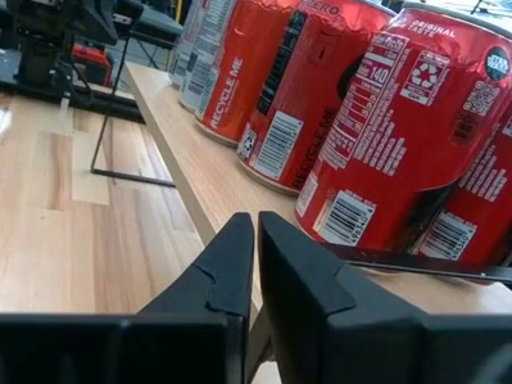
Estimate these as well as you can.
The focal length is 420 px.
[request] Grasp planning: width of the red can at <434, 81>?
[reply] Somewhere near 6.2 cm.
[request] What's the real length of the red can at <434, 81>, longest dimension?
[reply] Somewhere around 11.4 cm.
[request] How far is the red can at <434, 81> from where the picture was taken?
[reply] Somewhere near 17.3 cm.
